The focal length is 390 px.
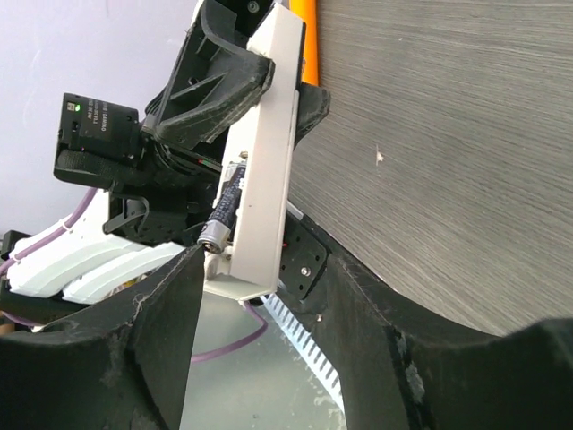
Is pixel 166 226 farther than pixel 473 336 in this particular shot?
Yes

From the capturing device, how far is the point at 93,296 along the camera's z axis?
0.477 m

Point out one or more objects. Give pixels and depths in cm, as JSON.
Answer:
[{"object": "table", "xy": [472, 134], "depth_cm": 33.4}, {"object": "white remote control", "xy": [266, 197], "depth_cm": 15.6}]

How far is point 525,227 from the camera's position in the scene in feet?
0.953

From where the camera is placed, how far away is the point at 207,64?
0.231 m

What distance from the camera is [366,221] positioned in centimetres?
40.2

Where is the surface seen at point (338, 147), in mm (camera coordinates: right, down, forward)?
(60, -78, 450)

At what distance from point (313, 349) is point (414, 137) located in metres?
0.243

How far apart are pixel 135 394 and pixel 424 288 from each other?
309 millimetres

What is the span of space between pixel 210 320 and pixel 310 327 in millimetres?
217

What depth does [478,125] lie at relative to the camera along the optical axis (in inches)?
13.03

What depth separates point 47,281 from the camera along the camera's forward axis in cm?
42.0

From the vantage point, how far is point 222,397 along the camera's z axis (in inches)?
20.57

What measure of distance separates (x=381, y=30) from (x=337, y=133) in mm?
122

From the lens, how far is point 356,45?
45.7 cm

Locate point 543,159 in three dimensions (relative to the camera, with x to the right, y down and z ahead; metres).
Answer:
(0.188, -0.041, 0.290)

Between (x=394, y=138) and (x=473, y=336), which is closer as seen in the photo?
(x=473, y=336)

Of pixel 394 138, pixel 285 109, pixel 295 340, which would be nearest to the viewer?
pixel 285 109
